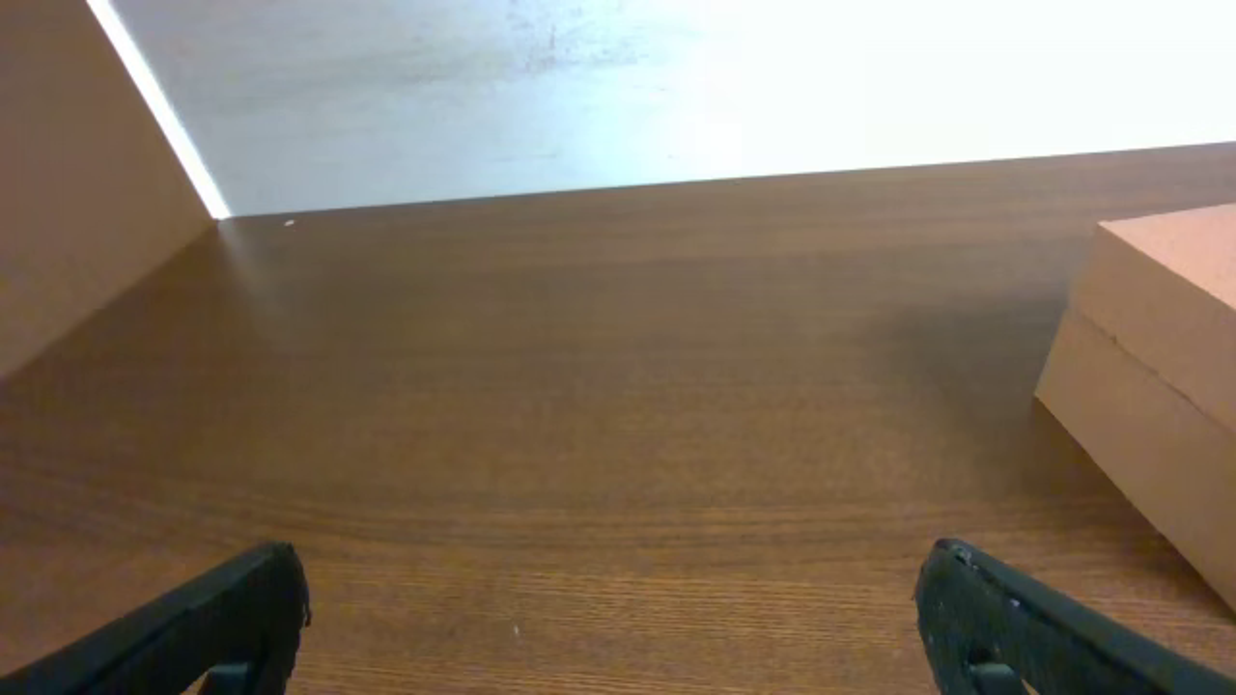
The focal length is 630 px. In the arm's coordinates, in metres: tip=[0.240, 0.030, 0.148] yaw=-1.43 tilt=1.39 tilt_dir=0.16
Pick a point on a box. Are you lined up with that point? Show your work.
Box: pixel (1159, 367)
Where the gripper would land if lowered straight down: below the picture
Offset right in the picture ≈ 0.198 m
Offset up in the picture ≈ 0.131 m
Picture right, in the arm's axes = (cos(yaw), sin(yaw)) = (cos(-1.43), sin(-1.43)) = (0.140, -0.990)
Picture up, in the arm's axes = (-sin(yaw), cos(yaw)) = (0.990, 0.140)
Move = offset right · picture right + offset up · picture up = 0.198 · (0.140, -0.990) + 0.131 · (0.990, 0.140) = (0.157, -0.178) m
Target = tip + move = (0.240, 0.030) + (0.157, -0.178) = (0.397, -0.148) m
Length of the move = √(0.157² + (-0.178)²) = 0.237 m
Lined up (within 0.02 m)? 0.237 ≥ 0.02, so no
